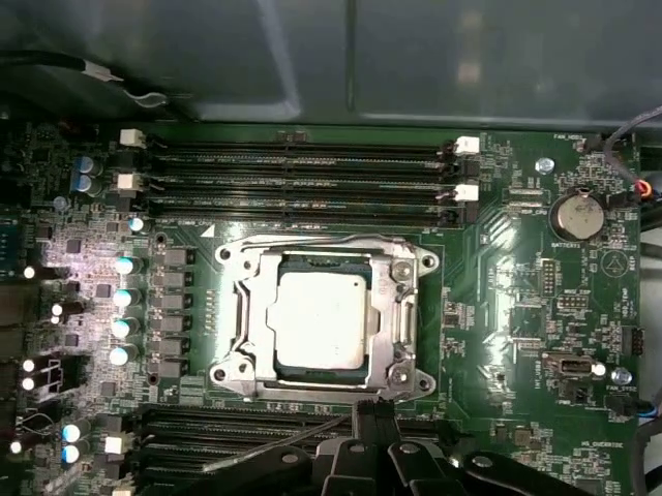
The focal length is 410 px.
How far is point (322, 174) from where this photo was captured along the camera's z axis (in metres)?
0.19

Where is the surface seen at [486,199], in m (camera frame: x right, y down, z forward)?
(0.073, -0.026, 0.188)

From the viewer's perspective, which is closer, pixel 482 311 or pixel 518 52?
pixel 518 52

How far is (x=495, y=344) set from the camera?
0.18m

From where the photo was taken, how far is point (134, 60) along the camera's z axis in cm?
15.0

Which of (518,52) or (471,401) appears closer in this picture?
(518,52)

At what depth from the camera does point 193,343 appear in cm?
19.1

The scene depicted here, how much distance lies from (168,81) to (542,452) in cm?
22.8

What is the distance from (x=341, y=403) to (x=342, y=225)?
8.1cm

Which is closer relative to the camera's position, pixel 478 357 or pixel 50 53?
pixel 50 53

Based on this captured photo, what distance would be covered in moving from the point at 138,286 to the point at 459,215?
0.494ft

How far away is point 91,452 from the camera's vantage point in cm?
19.1

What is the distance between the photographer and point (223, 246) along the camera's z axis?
191 millimetres

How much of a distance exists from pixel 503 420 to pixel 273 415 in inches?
4.09

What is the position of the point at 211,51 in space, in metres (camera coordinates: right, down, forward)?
(-0.041, -0.071, 0.141)

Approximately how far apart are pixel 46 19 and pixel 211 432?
0.17 m

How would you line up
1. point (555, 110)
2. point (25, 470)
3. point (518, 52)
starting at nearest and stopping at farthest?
point (518, 52), point (555, 110), point (25, 470)

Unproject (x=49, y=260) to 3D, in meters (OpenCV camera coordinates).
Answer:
(-0.136, 0.002, 0.196)

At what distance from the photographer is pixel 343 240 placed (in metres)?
0.19

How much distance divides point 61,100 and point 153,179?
4.9cm

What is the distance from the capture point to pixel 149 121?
19.8 centimetres

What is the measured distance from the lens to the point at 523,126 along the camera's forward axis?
0.19m

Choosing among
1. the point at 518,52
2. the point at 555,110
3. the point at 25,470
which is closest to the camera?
the point at 518,52
